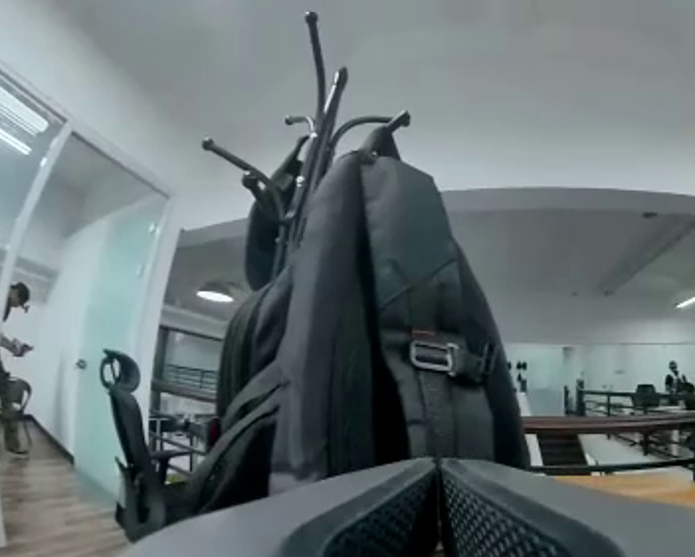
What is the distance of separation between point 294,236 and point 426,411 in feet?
1.10

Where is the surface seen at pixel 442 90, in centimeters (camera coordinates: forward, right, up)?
(181.7, 56.9, 130.1)

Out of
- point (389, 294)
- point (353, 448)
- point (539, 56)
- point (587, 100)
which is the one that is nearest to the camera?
point (353, 448)

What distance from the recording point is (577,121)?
132.4cm

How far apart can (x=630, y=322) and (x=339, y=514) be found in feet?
19.18

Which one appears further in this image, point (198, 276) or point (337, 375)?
point (198, 276)

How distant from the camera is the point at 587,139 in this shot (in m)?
1.25

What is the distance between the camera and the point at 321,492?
3.22 inches

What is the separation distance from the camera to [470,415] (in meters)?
0.17

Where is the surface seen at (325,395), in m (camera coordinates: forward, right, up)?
(0.163, -0.014, -0.064)

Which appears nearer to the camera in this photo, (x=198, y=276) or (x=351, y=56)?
(x=351, y=56)

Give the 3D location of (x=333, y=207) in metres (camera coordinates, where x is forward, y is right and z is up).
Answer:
(0.249, -0.012, 0.058)

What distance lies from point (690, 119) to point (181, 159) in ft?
11.76

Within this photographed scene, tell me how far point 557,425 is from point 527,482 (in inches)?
56.95

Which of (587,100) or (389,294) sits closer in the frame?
(389,294)

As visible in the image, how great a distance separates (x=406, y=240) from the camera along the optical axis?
0.754ft

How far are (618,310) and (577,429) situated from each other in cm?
443.8

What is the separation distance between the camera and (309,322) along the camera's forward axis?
0.642 ft

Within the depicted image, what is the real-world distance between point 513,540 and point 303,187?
0.48 meters

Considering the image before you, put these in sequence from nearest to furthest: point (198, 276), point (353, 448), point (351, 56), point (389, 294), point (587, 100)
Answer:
point (353, 448), point (389, 294), point (587, 100), point (351, 56), point (198, 276)

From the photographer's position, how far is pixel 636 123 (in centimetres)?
115.3

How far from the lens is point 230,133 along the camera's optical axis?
2555 millimetres

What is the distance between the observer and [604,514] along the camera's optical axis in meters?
0.04
